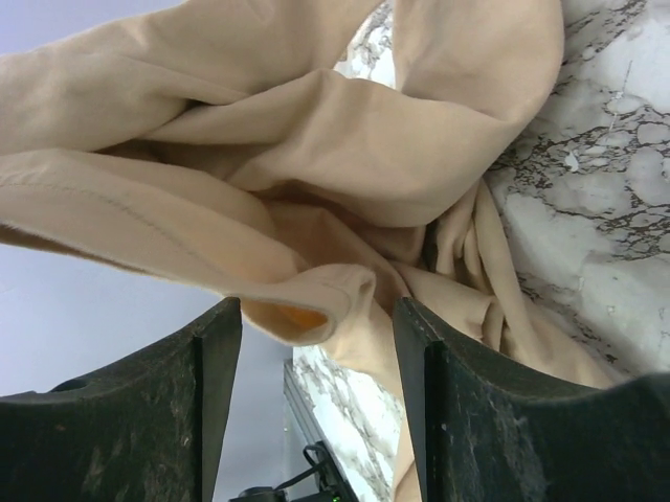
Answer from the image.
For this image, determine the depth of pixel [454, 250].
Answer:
9.7 in
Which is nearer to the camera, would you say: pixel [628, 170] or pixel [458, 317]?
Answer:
Pixel [628, 170]
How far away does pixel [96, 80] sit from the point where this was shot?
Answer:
6.1 in
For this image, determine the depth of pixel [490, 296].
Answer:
8.7 in
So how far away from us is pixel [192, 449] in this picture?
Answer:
3.7 in
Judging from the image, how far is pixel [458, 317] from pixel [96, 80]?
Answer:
7.9 in
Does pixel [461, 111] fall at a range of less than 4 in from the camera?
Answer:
No
